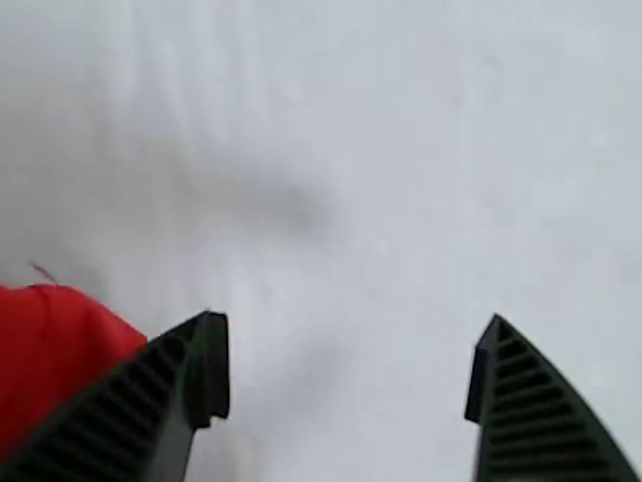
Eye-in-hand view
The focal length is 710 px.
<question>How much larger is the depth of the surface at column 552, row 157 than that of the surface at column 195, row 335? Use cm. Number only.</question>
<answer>3.7</answer>
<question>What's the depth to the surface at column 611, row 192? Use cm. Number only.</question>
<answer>16.0</answer>
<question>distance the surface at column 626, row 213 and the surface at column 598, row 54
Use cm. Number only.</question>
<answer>3.5</answer>
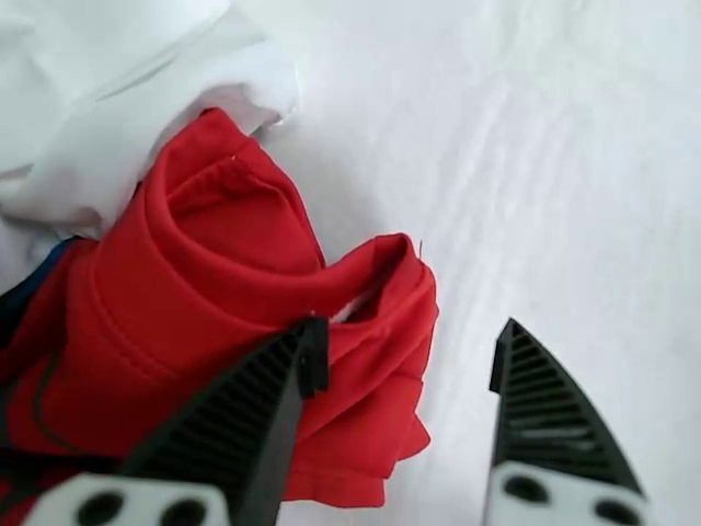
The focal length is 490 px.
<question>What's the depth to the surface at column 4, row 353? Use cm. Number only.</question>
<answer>14.4</answer>
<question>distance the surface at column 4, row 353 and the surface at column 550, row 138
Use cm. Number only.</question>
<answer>18.8</answer>
